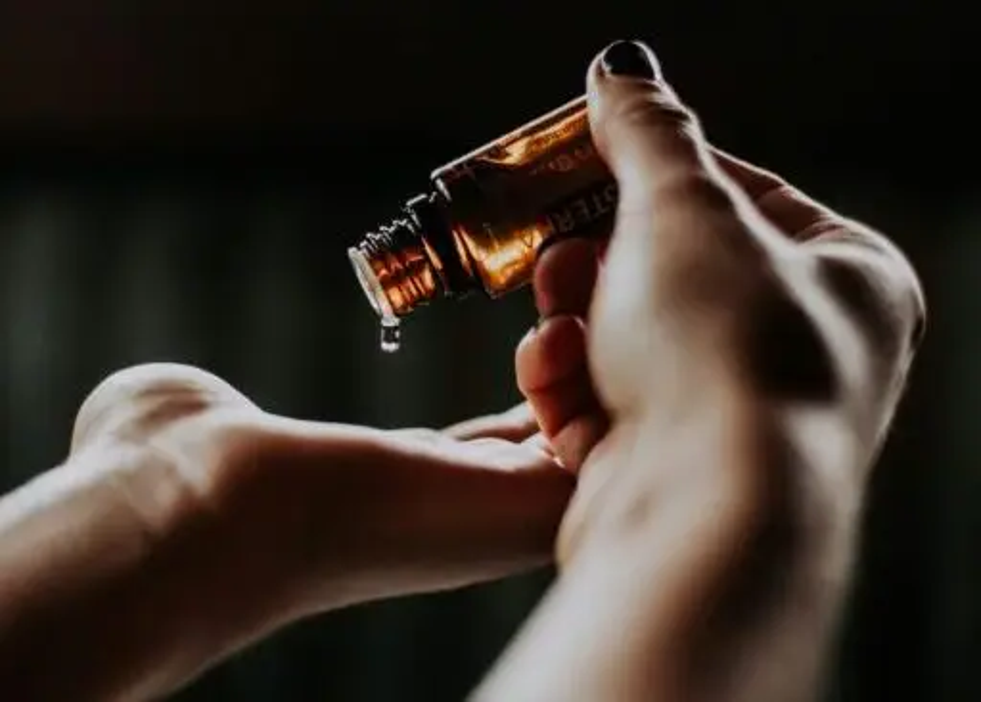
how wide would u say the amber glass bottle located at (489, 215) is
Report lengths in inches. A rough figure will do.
1 inch wide.
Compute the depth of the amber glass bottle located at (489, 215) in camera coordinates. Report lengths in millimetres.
About 561 millimetres.
